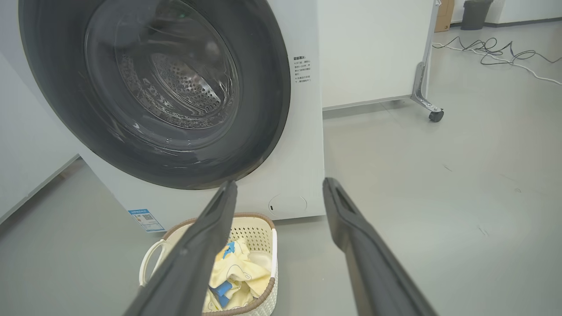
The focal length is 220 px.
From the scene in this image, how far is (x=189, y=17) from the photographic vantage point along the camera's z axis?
353mm

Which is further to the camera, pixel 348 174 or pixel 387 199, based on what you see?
pixel 348 174

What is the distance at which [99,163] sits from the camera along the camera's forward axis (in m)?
0.517

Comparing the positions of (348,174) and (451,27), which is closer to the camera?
(348,174)

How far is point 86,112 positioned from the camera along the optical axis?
427mm

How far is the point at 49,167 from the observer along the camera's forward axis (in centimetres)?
103.3

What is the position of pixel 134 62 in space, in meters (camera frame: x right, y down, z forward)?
(-0.279, -0.182, 0.413)

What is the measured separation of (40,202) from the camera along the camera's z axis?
976 millimetres

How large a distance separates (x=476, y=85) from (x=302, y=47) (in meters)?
1.383

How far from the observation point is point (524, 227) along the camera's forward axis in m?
0.529

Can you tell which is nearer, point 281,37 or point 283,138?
point 281,37

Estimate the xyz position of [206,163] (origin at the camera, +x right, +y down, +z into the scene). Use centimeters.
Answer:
(-16.2, 1.3, 48.1)

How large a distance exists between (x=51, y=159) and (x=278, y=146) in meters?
1.262

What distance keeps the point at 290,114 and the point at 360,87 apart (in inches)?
29.84

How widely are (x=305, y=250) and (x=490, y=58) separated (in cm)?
199.1

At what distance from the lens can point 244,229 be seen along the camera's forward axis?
1.826 ft

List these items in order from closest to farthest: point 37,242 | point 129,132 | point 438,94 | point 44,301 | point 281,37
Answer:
point 281,37 → point 129,132 → point 44,301 → point 37,242 → point 438,94

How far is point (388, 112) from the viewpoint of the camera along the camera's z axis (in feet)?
3.661

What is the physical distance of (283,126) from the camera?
0.414 m

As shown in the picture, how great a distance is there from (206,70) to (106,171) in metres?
0.368

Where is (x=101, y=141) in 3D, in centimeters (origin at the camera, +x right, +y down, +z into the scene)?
(-37.8, -3.4, 45.7)

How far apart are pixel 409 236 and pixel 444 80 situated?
49.07 inches

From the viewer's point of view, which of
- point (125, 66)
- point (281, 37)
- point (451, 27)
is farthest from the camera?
point (451, 27)
